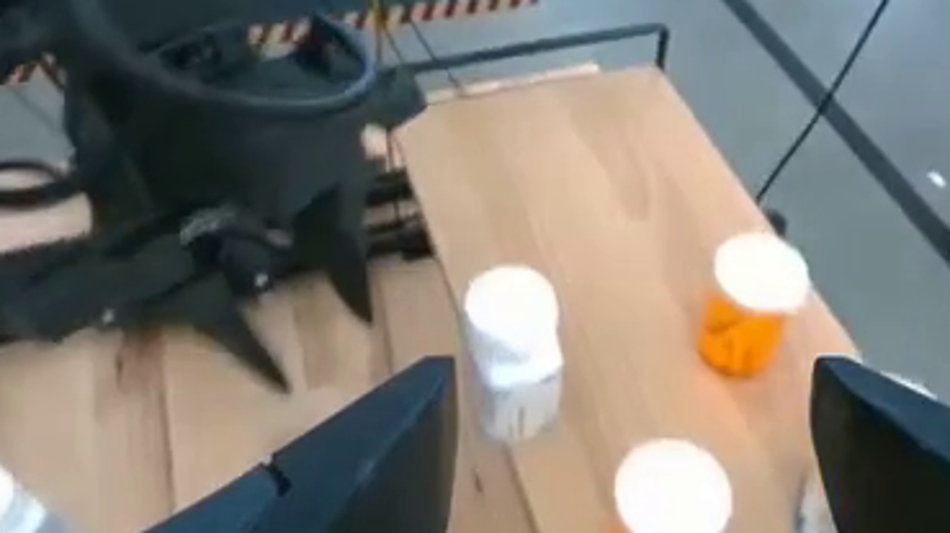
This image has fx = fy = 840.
If you traced a finger across the picture starting from its left side, would it hit the white bottle near (511, 307) after the white cap near (670, 475)?
No

If this photo were printed on thin paper and viewed through the back against a light, would the white bottle near (511, 307) appear to the right or left of the white cap near (670, 475)?
Right

Going from the bottom of the image toward the top, which do you get to later: the white bottle near (511, 307) or the white cap near (670, 475)?
The white bottle

